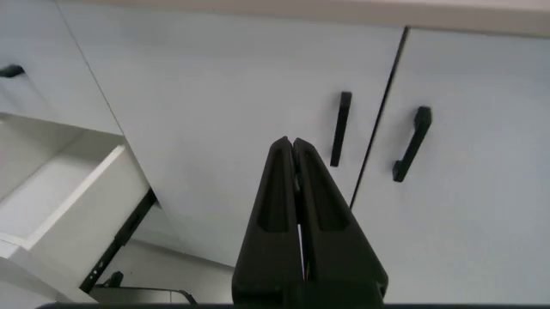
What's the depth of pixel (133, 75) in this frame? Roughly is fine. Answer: 38 cm
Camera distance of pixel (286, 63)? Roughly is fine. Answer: 30 cm
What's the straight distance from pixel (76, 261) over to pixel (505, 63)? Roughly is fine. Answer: 63 cm
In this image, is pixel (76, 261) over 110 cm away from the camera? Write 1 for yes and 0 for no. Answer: 0
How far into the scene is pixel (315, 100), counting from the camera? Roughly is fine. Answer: 32 cm
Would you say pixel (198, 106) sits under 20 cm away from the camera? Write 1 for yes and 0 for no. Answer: 0
